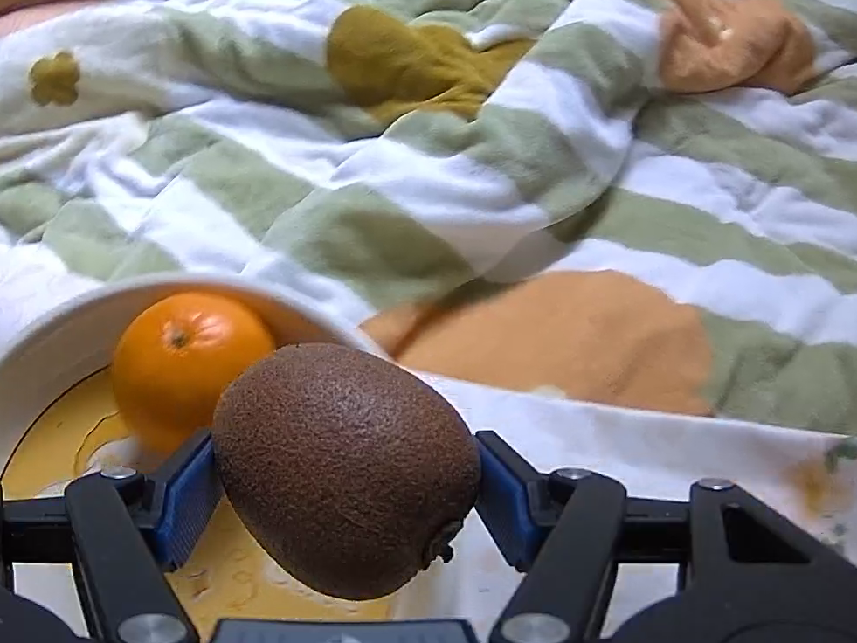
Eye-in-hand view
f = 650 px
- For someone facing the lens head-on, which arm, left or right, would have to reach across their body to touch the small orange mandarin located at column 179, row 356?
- Left
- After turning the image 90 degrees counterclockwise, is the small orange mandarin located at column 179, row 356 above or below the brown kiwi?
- Below
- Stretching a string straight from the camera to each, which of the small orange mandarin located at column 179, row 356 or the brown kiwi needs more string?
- The small orange mandarin
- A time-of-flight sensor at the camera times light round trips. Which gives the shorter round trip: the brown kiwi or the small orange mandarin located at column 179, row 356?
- The brown kiwi
